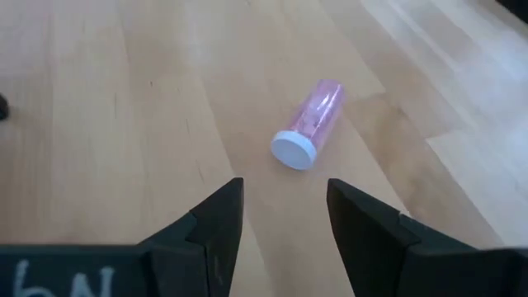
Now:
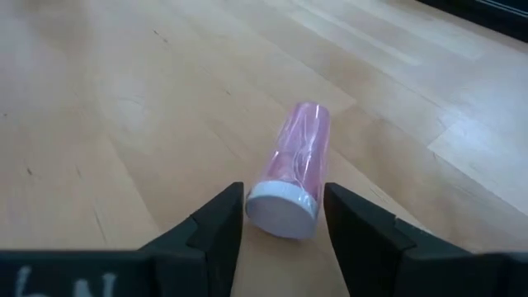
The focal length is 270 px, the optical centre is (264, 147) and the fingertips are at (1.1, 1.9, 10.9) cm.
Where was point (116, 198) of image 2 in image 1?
[198, 113]
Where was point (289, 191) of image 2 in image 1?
[301, 140]
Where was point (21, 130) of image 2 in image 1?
[145, 54]
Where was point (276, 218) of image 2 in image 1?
[289, 155]
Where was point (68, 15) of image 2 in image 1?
out of view
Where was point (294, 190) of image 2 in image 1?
[305, 141]
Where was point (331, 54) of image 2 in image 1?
[385, 49]
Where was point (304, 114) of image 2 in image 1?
[326, 88]
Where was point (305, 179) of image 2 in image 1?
[314, 134]
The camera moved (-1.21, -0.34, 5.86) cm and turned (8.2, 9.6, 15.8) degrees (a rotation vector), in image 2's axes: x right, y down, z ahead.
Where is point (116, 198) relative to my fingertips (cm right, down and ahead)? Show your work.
In image 1: (198, 113)
Lens distortion: small
Without the rotation = (198, 113) rotated by (-8.2, -9.6, -15.8) degrees = (146, 177)
Shift in x = 146 - 116 = 30 px
Pixels from centre = 146 - 264 = -118 px
Depth = (focal length × move right - pixels from centre × move ahead) / shift = (270 × (-1.21) - (-118) × 5.86) / 30 = (-326.7 - (-691.48)) / 30 = 364.78 / 30 = 12.2 cm
Right of the camera = (x - centre x) × depth / focal length = (116 - 264) × 12.2 / 270 = -6.7 cm
Down from the camera = (y - centre y) × depth / focal length = (198 - 147) × 12.2 / 270 = 2.3 cm
From the fingertips = (right, down, depth) - fingertips = (-6.7, 2.3, 12.2) - (1.1, 1.9, 10.9) = (-7.8, 0.4, 1.3) cm
Between the fingers? no
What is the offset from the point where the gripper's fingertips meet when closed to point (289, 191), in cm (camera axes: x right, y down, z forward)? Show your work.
In image 1: (301, 140)
Lens distortion: small
Without the rotation = (301, 140) rotated by (-8.2, -9.6, -15.8) degrees = (258, 175)
Shift in x = 258 - 289 = -31 px
Pixels from centre = 258 - 264 = -6 px
Depth = (focal length × move right - pixels from centre × move ahead) / shift = (270 × (-1.21) - (-6) × 5.86) / (-31) = (-326.7 - (-35.16)) / (-31) = -291.54 / (-31) = 9.4 cm
Right of the camera = (x - centre x) × depth / focal length = (289 - 264) × 9.4 / 270 = 0.9 cm
Down from the camera = (y - centre y) × depth / focal length = (191 - 147) × 9.4 / 270 = 1.5 cm
From the fingertips = (right, down, depth) - fingertips = (0.9, 1.5, 9.4) - (1.1, 1.9, 10.9) = (-0.2, -0.4, -1.5) cm
Between the fingers? yes
